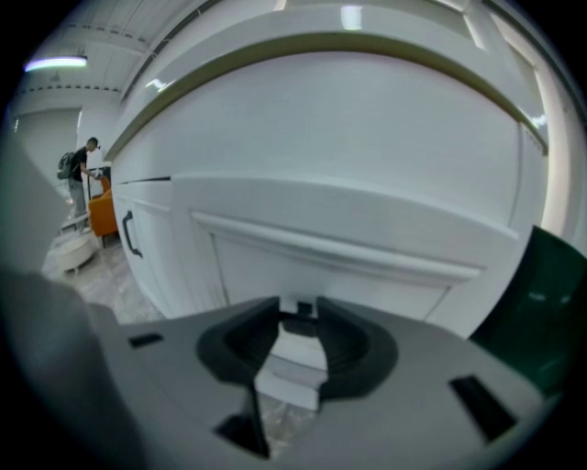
From this vantage point, how far off is the spot at (401,150)?
63 millimetres
what is distance of the spot at (319,173) to the camera
82 millimetres
How far into the scene is the spot at (284,205), counting from the camera?
95 millimetres
Say the depth of the spot at (371,115).
62 millimetres
